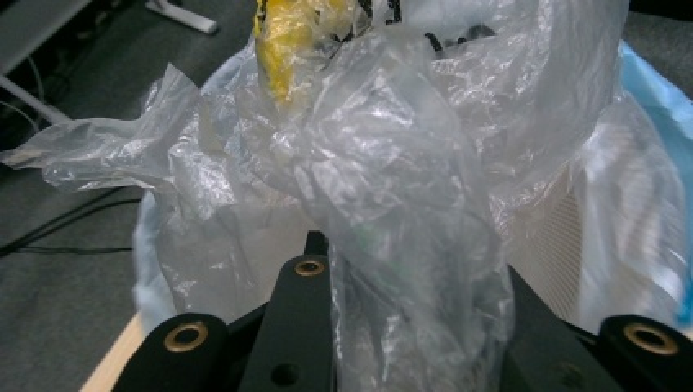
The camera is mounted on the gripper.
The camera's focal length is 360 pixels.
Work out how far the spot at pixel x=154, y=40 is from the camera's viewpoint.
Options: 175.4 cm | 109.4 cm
175.4 cm
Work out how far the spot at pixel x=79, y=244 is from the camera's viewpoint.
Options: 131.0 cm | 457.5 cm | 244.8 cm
131.0 cm
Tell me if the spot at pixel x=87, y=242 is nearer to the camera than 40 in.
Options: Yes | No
No
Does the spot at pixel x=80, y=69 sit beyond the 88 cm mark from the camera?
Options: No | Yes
Yes
